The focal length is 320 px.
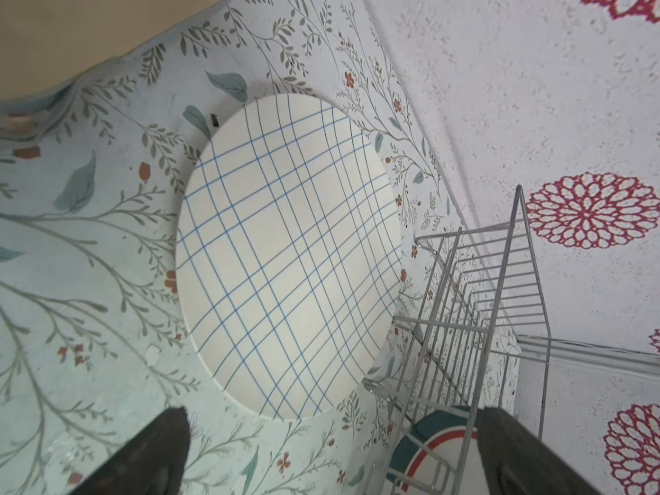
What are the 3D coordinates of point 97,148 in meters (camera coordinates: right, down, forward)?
(-0.124, -0.050, 0.172)

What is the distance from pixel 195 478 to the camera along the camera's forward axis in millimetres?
70

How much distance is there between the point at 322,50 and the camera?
11.76 inches

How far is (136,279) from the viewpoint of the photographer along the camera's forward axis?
0.609 feet

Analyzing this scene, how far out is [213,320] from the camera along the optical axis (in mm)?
210

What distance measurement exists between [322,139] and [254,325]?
0.536ft

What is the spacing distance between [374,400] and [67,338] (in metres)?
0.288

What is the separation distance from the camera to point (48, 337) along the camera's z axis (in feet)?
0.516

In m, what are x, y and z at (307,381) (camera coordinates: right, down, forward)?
(-0.019, 0.107, 0.273)

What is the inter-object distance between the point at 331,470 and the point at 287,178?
255 millimetres

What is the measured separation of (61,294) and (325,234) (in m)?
0.187

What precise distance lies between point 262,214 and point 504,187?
447mm

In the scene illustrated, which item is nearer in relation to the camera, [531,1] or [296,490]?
[296,490]

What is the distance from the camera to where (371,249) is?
0.344 meters

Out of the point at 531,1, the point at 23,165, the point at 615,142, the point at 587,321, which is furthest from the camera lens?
the point at 587,321

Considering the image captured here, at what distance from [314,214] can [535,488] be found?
9.33 inches

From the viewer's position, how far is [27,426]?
15.2 cm

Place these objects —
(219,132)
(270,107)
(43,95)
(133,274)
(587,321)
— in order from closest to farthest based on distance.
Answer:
(43,95)
(133,274)
(219,132)
(270,107)
(587,321)

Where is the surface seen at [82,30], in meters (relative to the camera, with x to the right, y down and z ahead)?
(-0.104, -0.086, 0.135)

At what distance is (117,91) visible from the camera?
17.9 centimetres

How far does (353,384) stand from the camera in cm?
30.7

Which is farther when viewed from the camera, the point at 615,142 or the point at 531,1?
the point at 615,142

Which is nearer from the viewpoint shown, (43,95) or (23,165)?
(43,95)
